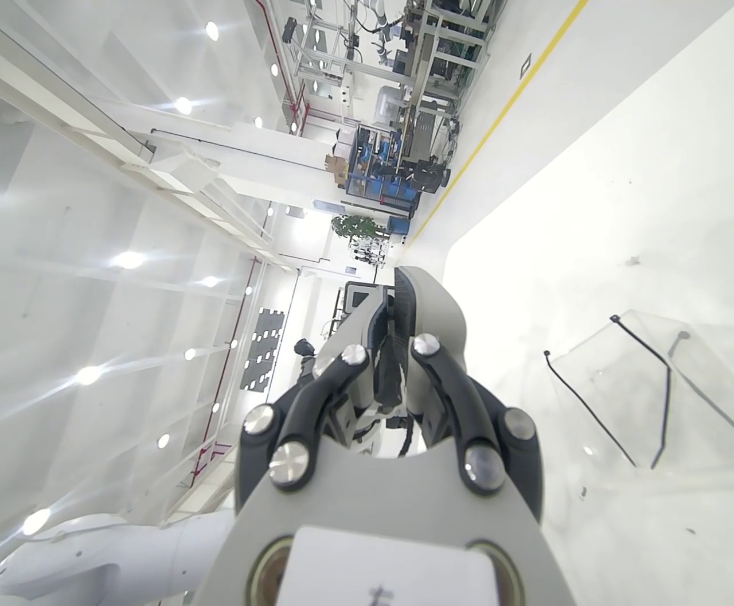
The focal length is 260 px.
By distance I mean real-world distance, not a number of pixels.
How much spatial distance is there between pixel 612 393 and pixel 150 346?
6322 millimetres

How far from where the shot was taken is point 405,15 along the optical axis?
318.1 cm

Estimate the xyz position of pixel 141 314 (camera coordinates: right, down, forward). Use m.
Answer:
(-4.307, 0.541, 4.439)

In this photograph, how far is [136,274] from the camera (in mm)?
4381

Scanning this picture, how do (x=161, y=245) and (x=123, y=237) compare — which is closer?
(x=123, y=237)

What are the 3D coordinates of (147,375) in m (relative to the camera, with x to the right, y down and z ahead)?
(-4.217, 1.605, 4.460)

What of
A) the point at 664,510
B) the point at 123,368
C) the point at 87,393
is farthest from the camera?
the point at 123,368

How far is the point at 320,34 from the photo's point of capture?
374.7 cm

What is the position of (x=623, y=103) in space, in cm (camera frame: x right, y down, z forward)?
(24.9, -19.1, 27.1)

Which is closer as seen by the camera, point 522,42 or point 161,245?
point 522,42

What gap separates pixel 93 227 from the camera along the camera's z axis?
3.845m

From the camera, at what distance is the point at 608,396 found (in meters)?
0.218

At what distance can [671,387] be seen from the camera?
0.177 metres

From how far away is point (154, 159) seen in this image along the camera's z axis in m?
4.027

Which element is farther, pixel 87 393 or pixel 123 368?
pixel 123 368

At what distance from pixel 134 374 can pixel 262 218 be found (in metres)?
4.073

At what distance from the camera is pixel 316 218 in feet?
22.694

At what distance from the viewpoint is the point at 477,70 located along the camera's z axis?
301.5 centimetres

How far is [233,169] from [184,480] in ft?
21.027

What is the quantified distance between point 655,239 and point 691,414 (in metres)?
0.132

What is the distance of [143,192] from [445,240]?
519.5 centimetres

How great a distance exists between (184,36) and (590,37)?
18.805 ft

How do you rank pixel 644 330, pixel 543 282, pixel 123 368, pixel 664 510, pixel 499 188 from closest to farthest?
pixel 664 510
pixel 644 330
pixel 543 282
pixel 499 188
pixel 123 368
